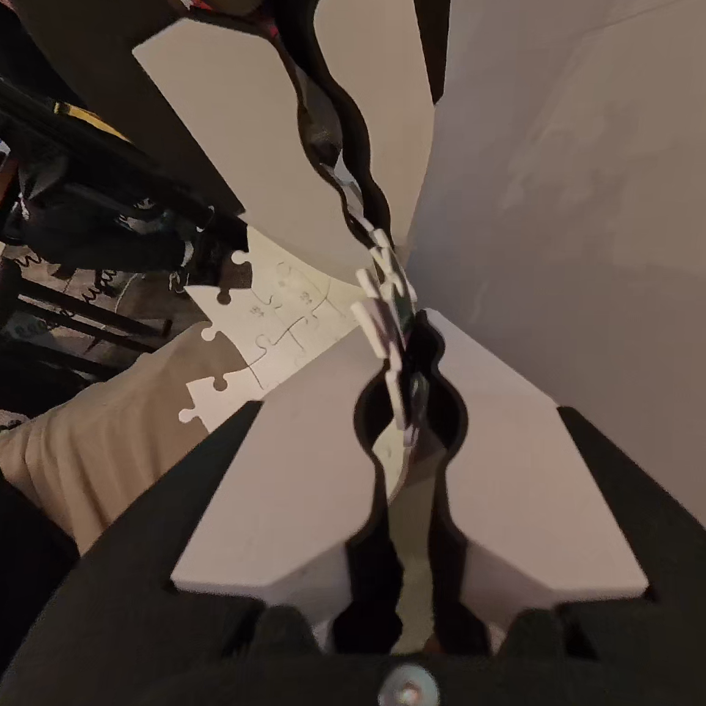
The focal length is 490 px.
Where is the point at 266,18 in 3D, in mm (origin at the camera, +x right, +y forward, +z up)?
(-22, 137, 90)

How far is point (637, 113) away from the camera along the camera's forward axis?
0.157 metres

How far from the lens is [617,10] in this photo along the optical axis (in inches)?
7.47

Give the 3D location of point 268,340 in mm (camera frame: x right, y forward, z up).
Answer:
(-32, 206, 5)

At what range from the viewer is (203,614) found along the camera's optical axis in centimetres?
6.2

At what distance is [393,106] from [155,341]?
2085 mm

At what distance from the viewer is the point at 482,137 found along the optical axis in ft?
0.670

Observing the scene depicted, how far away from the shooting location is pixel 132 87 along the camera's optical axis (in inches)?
4.25

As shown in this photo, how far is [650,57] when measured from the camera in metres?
0.161

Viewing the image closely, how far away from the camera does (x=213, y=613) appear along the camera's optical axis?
62 mm

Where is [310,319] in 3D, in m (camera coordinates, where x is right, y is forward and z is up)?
(-0.015, 0.198, 0.013)

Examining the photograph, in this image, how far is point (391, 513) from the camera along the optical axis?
0.169m

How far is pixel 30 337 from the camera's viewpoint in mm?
1990
